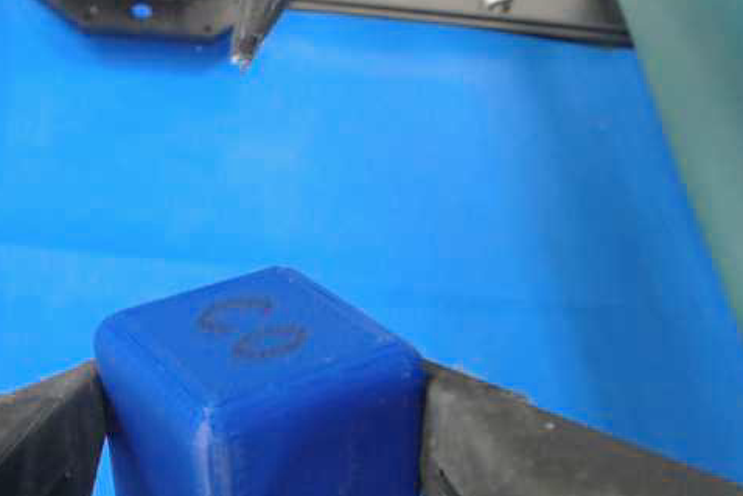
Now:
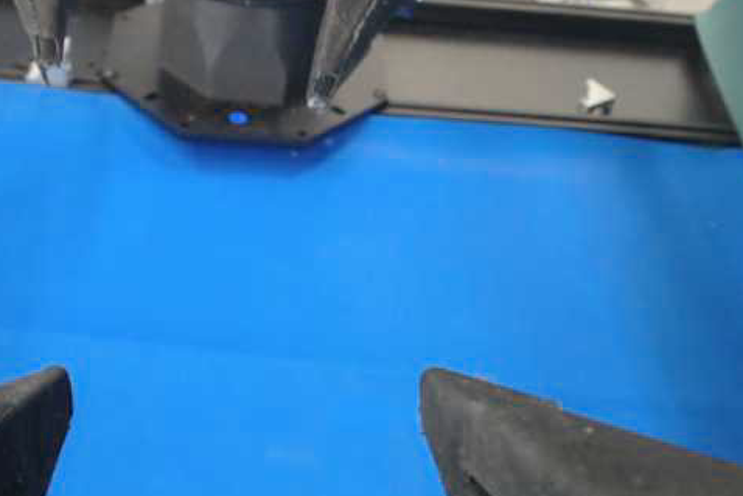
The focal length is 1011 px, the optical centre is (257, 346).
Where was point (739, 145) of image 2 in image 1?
[630, 46]
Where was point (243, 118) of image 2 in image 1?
[147, 11]
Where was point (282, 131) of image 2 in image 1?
[186, 25]
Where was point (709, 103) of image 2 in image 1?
[605, 2]
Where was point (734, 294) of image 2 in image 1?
[620, 197]
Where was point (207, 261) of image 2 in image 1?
[114, 164]
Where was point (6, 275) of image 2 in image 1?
out of view
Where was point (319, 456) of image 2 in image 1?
hidden
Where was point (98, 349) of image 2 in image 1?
[7, 256]
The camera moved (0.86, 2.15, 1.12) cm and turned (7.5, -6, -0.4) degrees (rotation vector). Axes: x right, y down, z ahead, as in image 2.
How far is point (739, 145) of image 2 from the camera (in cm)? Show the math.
Match in image 1: (630, 46)
Lens distortion: small
Without the rotation = (630, 46) rotated by (-7.5, 6, 0.4) degrees = (744, 178)
Shift in y = 178 − 145 = 33 px
Pixels from centre = 178 − 346 = -168 px
Depth = (focal length × move down − pixels from centre × move ahead) / shift = (1011 × 2.15 − (-168) × 1.12) / 33 = (2173.65 − (-188.16)) / 33 = 2361.81 / 33 = 71.6 cm
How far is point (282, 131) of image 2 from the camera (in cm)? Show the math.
Match in image 1: (186, 25)
Lens distortion: small
Without the rotation = (186, 25) rotated by (-7.5, 6, 0.4) degrees = (294, 166)
Shift in y = 166 − 131 = 35 px
Pixels from centre = 166 − 346 = -180 px
Depth = (focal length × move down − pixels from centre × move ahead) / shift = (1011 × 2.15 − (-180) × 1.12) / 35 = (2173.65 − (-201.6)) / 35 = 2375.25 / 35 = 67.9 cm
